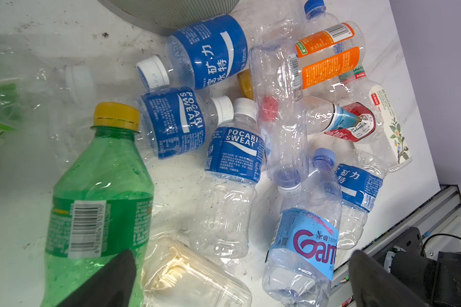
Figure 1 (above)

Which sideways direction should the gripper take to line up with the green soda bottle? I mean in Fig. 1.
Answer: Left
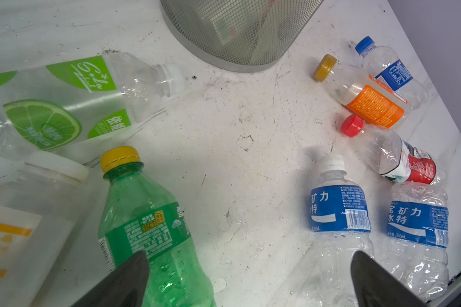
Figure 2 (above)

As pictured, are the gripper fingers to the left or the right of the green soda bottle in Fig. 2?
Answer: Right
